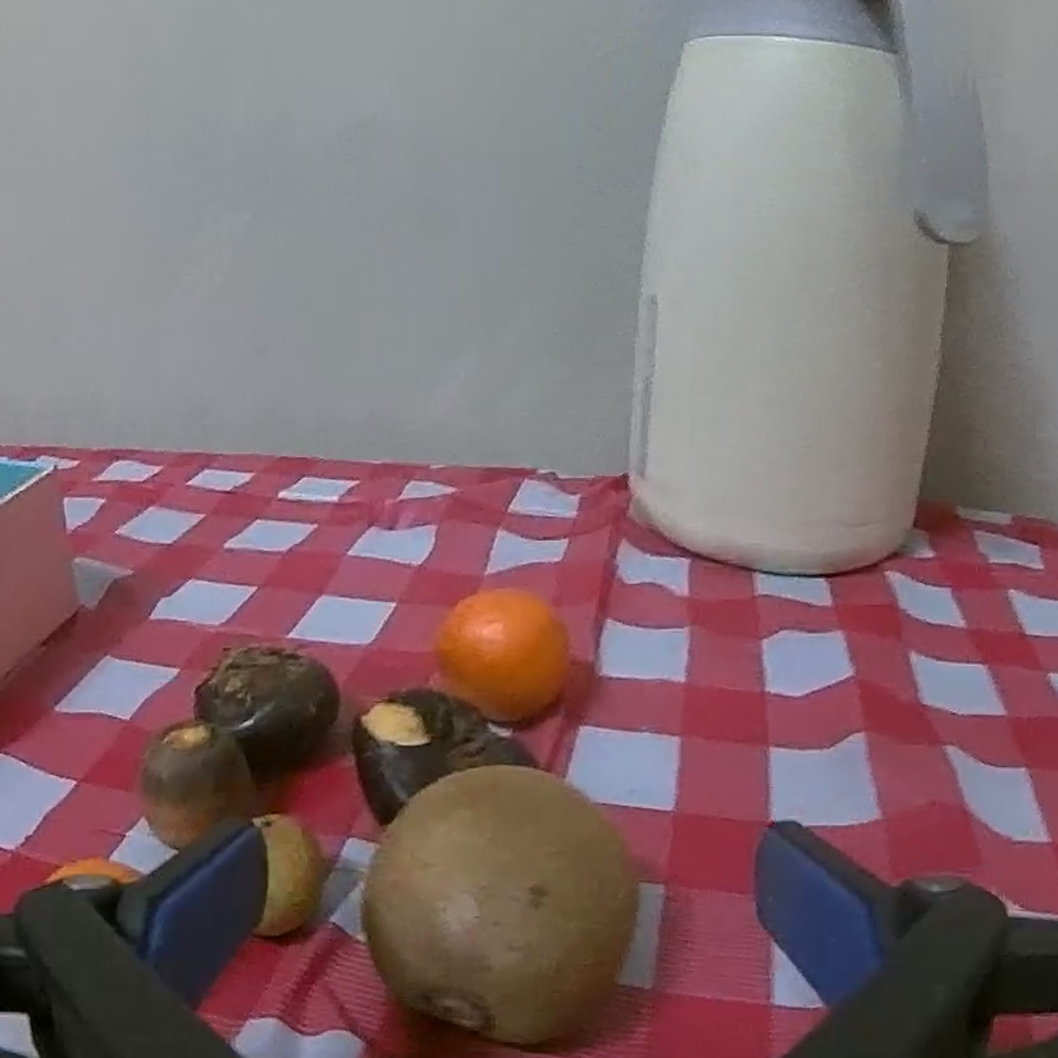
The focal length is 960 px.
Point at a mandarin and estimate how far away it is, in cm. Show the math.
Pixel: (502, 655)
Edge pixels: (446, 615), (567, 691)
Size in the image = √((567 - 446)² + (691 - 615)²) = 143 px
True size ≈ 4.1 cm
Depth = focal length · true size / size in the image = 960 · 4.1 / 143 = 27.5 cm
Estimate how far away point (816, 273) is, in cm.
32.2
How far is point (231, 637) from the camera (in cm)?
32.1
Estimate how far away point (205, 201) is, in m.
0.49
